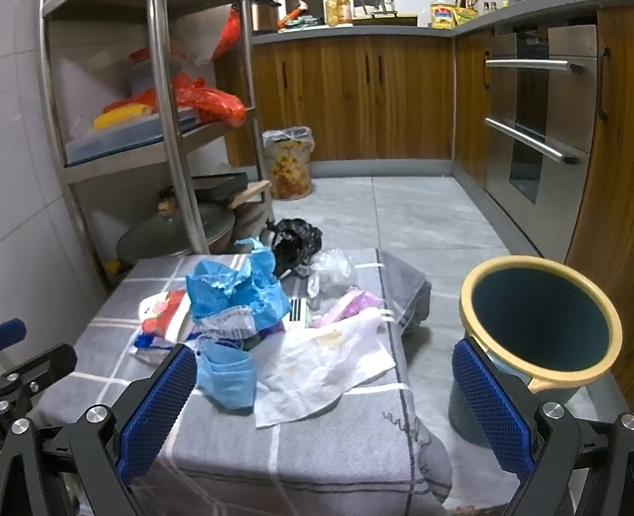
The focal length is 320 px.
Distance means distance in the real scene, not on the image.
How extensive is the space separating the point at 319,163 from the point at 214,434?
152.0 cm

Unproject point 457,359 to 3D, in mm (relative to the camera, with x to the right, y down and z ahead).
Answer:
(51, 37, 104)

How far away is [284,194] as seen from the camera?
4.779 feet

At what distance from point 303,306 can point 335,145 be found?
51.97 inches

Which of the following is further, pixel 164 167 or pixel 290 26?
pixel 290 26

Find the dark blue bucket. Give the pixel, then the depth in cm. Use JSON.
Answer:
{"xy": [541, 323], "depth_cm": 47.1}

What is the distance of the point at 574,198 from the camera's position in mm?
536

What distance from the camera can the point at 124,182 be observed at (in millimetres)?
872

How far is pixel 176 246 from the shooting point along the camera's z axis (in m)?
0.679

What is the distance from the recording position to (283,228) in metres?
0.516

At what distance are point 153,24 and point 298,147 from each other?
0.974 meters

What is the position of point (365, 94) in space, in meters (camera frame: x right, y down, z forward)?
(0.235, -0.802, 1.416)

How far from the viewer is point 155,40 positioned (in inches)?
16.11

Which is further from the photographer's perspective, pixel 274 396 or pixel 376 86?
pixel 376 86

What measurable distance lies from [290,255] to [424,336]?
390 millimetres

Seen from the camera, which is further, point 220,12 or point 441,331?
point 220,12

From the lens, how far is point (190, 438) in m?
0.288

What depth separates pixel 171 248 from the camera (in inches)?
26.46
